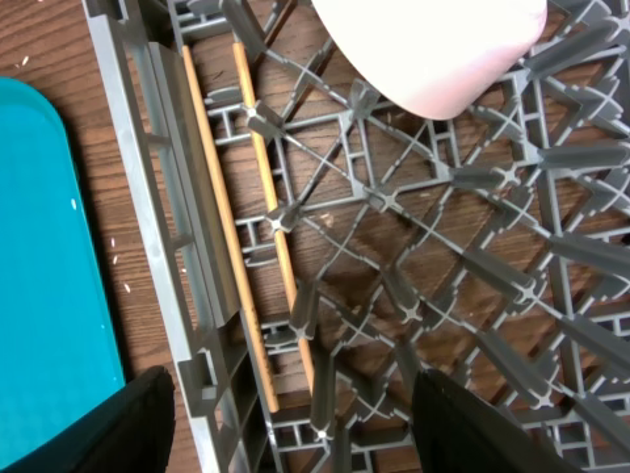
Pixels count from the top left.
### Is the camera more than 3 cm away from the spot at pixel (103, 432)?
yes

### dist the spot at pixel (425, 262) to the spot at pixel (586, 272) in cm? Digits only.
10.0

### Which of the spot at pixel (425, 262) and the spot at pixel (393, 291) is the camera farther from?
spot at pixel (425, 262)

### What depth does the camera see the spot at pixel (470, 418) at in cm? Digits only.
7.0

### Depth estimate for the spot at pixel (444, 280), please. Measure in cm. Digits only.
28.6

